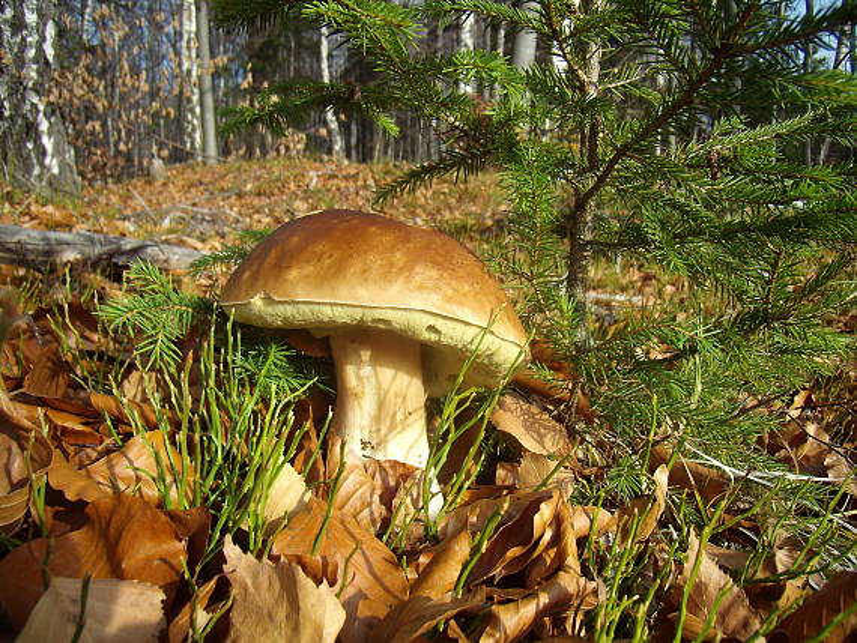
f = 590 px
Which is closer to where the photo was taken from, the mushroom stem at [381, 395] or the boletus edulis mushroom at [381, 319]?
The boletus edulis mushroom is the nearer one.
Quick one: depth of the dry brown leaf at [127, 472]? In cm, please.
23.0 cm, roughly.
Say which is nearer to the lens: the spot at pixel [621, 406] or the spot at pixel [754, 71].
The spot at pixel [754, 71], by the look of it.
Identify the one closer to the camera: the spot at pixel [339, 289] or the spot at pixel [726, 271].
Closer: the spot at pixel [339, 289]
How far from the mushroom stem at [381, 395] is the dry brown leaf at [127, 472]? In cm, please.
10.9 cm or so.
